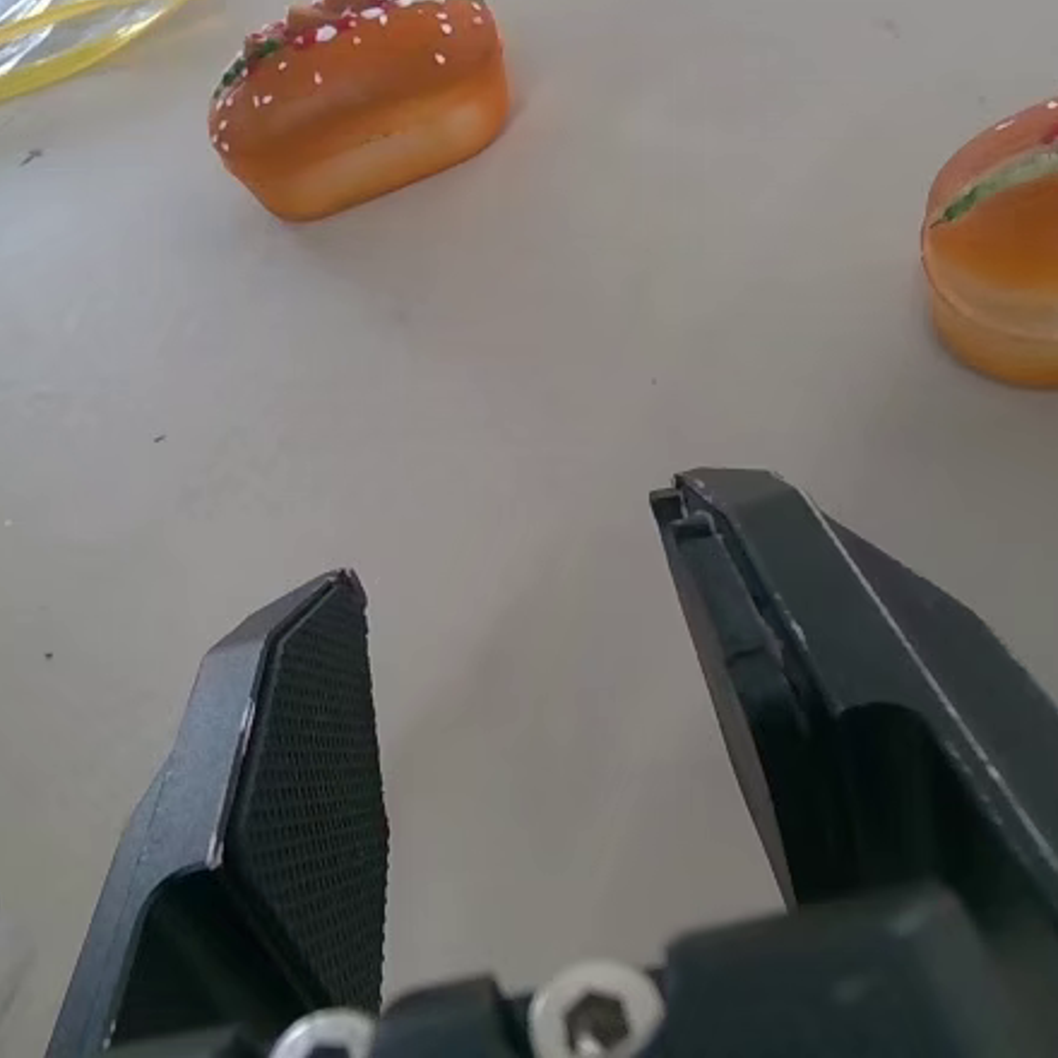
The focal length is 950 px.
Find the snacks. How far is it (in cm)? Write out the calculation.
Position in the image: (361, 99)
Opposite edges: (216, 148), (499, 34)
Size in the image = sqrt((499 - 216)^2 + (148 - 34)^2) = 305 px
True size ≈ 7.3 cm
Distance from the camera = focal length * true size / size in the image = 950 * 7.3 / 305 = 22.7 cm
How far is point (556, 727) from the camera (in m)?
0.136
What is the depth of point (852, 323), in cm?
17.9
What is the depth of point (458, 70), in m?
0.220
